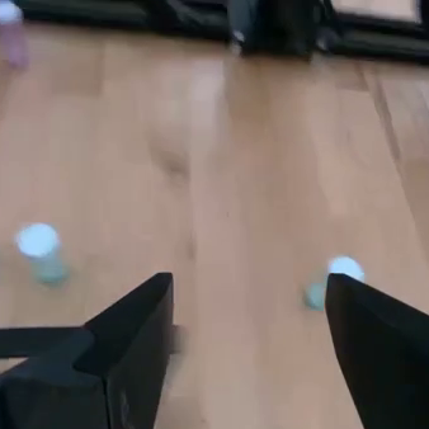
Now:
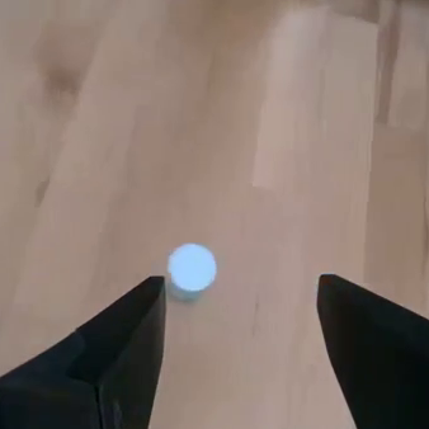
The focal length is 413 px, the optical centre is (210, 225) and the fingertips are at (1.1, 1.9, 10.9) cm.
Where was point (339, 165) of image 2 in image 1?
[383, 192]
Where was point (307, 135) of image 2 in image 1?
[354, 175]
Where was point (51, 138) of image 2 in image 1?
[182, 210]
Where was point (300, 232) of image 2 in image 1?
[377, 244]
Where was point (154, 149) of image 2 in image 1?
[257, 204]
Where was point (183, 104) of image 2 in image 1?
[264, 169]
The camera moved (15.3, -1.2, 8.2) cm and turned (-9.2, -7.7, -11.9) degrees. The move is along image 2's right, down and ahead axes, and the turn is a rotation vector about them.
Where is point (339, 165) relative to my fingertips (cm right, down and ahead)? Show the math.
In image 1: (383, 192)
Lens distortion: small
Without the rotation = (383, 192) rotated by (9.2, 7.7, 11.9) degrees = (467, 166)
Disparity in x = 467 - 339 = 128 px
Pixels from centre = 467 - 210 = 257 px
Depth = (focal length · move right - pixels from centre · move ahead) / disparity = (413 · 15.3 - 257 · 8.2) / 128 = (6318.9 - 2107.4) / 128 = 4211.5 / 128 = 32.9 cm
Right of the camera = (x - centre x) · depth / focal length = (339 - 210) · 32.9 / 413 = 10.3 cm
Down from the camera = (y - centre y) · depth / focal length = (165 - 225) · 32.9 / 413 = -4.8 cm
Offset = (right, down, depth) - fingertips = (10.3, -4.8, 32.9) - (1.1, 1.9, 10.9) = (9.2, -6.7, 22.0) cm
Is that point where the fingertips would close? no
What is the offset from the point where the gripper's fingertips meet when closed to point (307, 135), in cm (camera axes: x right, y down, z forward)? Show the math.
In image 1: (354, 175)
Lens distortion: small
Without the rotation = (354, 175) rotated by (9.2, 7.7, 11.9) degrees = (440, 141)
Disparity in x = 440 - 307 = 133 px
Pixels from centre = 440 - 210 = 230 px
Depth = (focal length · move right - pixels from centre · move ahead) / disparity = (413 · 15.3 - 230 · 8.2) / 133 = (6318.9 - 1886) / 133 = 4432.9 / 133 = 33.3 cm
Right of the camera ≈ 7.9 cm
Down from the camera ≈ -7.4 cm
Offset = (right, down, depth) - fingertips = (7.9, -7.4, 33.3) - (1.1, 1.9, 10.9) = (6.8, -9.3, 22.4) cm
Is that point where the fingertips would close? no
